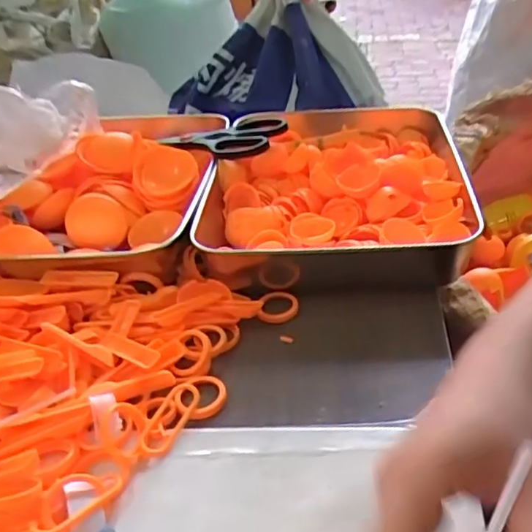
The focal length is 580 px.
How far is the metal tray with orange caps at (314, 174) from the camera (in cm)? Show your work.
Edge pixels: (194, 220), (479, 207)
True size ≈ 28.4 cm
Apparent size = √((479 - 194)² + (220 - 207)²) = 285 px
Distance from the camera = focal length · true size / apparent size = 580 · 28.4 / 285 = 57.8 cm
